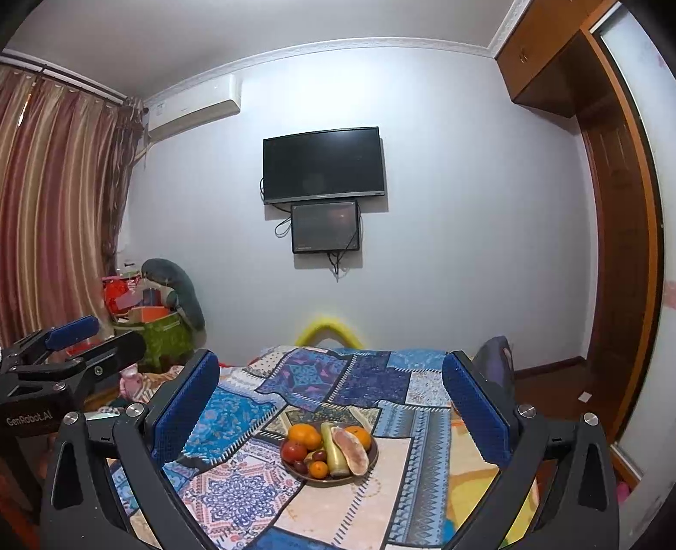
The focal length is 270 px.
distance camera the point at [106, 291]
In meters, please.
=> 1.323 m, roughly.
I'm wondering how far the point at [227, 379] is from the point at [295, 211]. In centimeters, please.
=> My estimate is 105.7 cm.
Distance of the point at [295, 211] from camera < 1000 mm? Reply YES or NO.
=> NO.
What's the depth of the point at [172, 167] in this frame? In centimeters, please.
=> The point at [172, 167] sits about 166.3 cm away.
